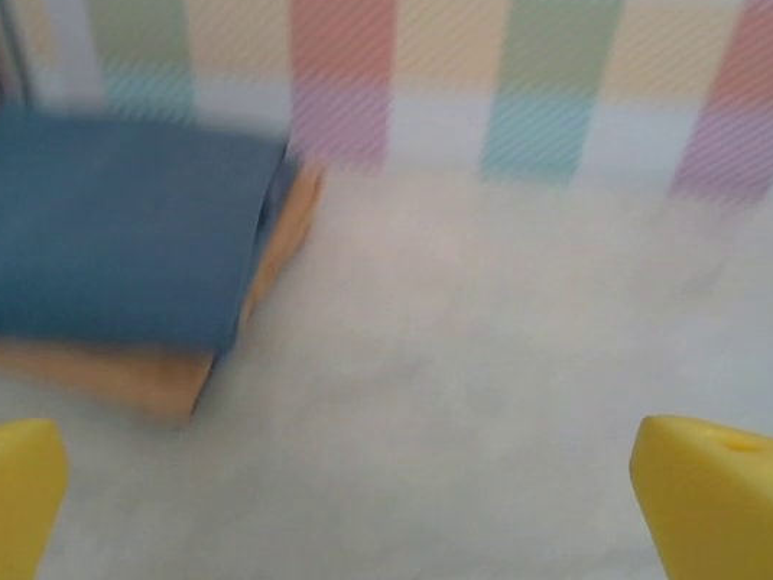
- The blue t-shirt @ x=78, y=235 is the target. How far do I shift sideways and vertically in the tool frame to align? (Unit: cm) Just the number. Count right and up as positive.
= [-14.0, -5.9]
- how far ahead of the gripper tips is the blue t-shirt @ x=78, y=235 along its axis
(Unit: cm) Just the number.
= 20.1
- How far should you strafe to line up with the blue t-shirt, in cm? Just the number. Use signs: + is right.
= -14.0
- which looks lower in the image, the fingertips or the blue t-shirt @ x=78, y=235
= the fingertips
